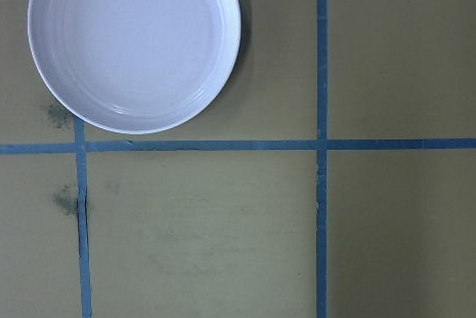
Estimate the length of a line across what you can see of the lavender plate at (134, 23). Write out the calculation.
True size: about 19.8 cm
Opposite edges: (28, 27), (241, 27)
Size in the image = 241 - 28 = 213 px
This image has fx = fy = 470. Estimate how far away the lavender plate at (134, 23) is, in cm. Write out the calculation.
Depth = focal length * true size / size in the image = 470 * 19.8 / 213 = 43.7 cm
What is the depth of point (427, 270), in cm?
47.0
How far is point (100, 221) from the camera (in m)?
0.476
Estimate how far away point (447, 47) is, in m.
0.451
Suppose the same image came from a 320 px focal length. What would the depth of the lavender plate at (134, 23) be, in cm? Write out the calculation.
Depth = focal length * true size / size in the image = 320 * 19.8 / 213 = 29.7 cm
